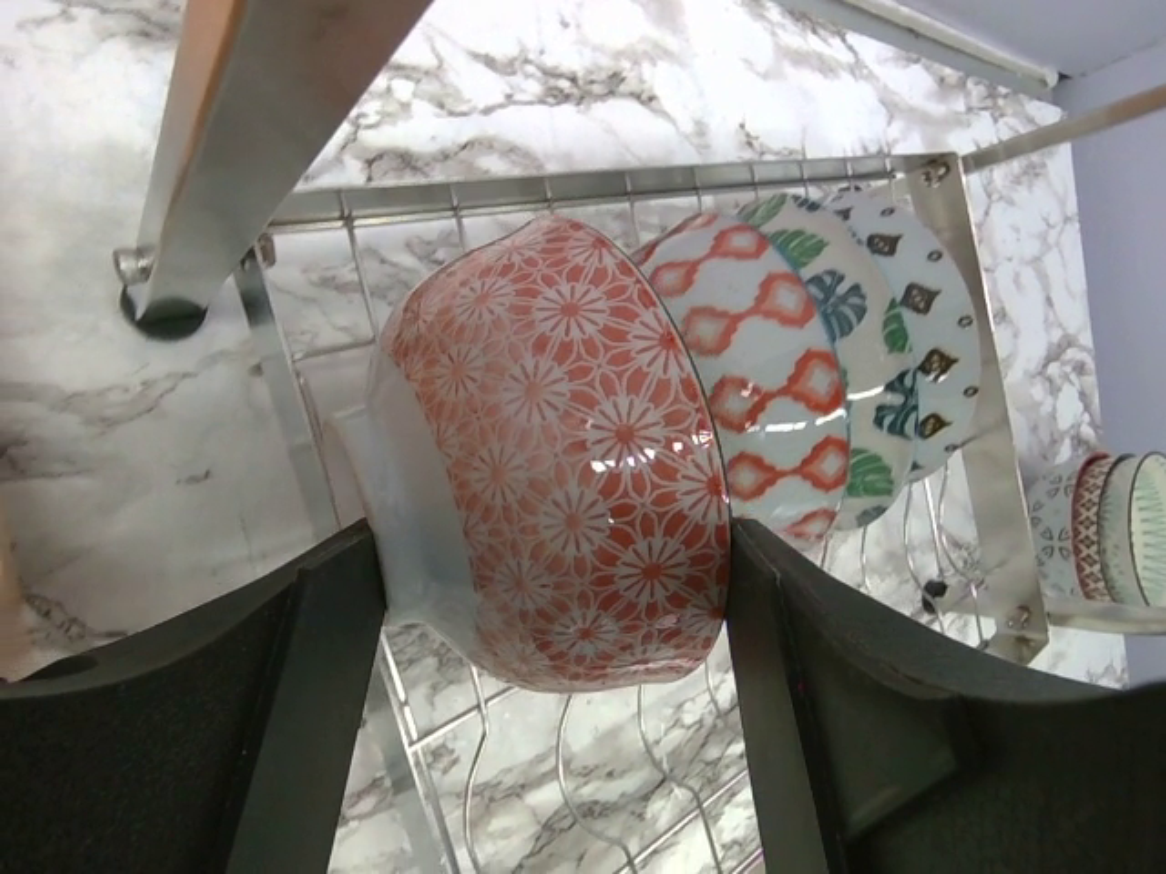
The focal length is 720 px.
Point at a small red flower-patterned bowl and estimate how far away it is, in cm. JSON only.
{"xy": [532, 441], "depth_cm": 12.4}
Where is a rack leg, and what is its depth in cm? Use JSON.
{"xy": [268, 71], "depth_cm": 8.1}
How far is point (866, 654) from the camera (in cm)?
7.9
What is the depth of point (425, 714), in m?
0.268
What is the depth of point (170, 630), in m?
0.088
